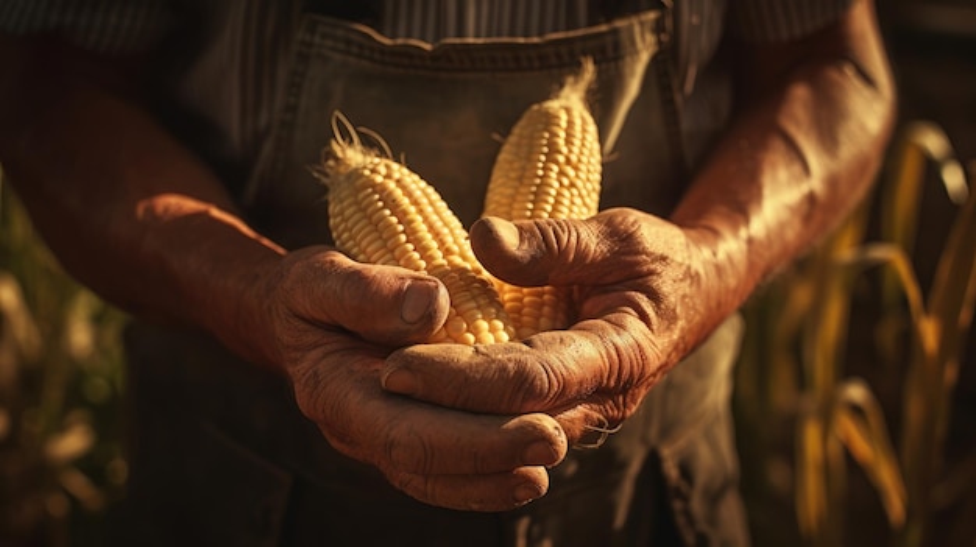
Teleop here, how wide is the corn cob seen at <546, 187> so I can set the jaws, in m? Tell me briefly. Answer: Probably around 0.049 m.
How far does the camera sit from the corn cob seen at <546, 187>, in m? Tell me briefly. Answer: About 0.814 m from the camera.
